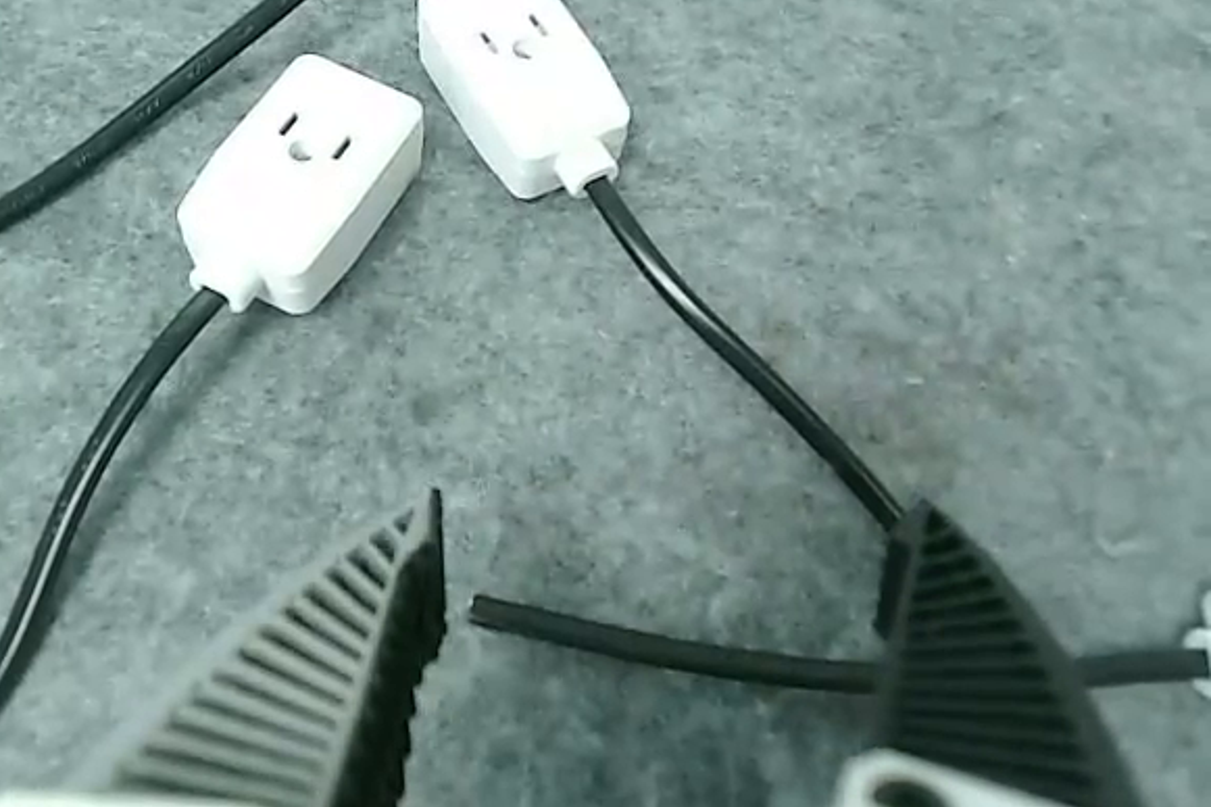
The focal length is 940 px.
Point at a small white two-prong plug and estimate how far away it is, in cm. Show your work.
Position in the image: (290, 199)
Endpoints: (228, 140), (370, 239)
Apparent size = sqrt((370 - 228)^2 + (239 - 140)^2) = 173 px
Physical size ≈ 3.2 cm
Distance = focal length * physical size / apparent size = 940 * 3.2 / 173 = 17.4 cm
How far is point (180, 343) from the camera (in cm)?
16.4
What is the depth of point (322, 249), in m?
0.171
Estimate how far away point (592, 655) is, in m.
0.162
